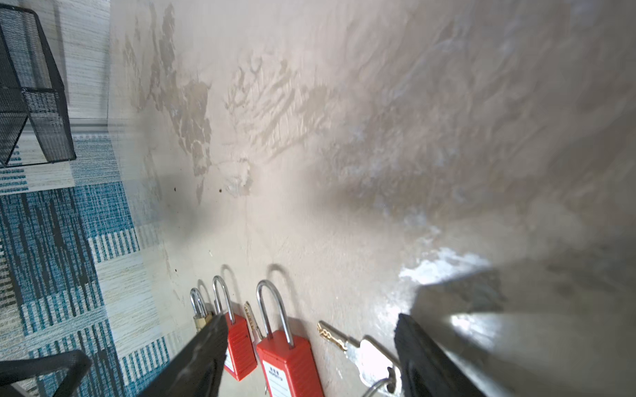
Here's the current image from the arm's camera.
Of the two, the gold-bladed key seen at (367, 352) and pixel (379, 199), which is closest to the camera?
pixel (379, 199)
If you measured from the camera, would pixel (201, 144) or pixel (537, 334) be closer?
pixel (537, 334)
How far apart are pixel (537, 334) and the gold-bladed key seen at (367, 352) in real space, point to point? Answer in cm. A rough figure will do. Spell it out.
seven centimetres
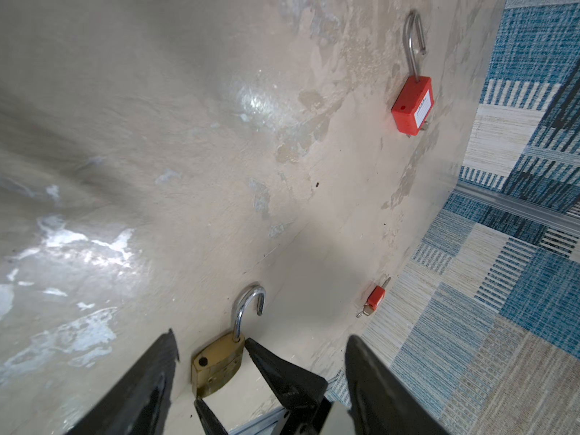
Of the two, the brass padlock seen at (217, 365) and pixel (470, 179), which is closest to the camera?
the brass padlock seen at (217, 365)
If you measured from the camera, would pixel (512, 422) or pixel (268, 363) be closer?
pixel (268, 363)
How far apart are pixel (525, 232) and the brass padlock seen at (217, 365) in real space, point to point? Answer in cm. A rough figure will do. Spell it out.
ninety-eight centimetres
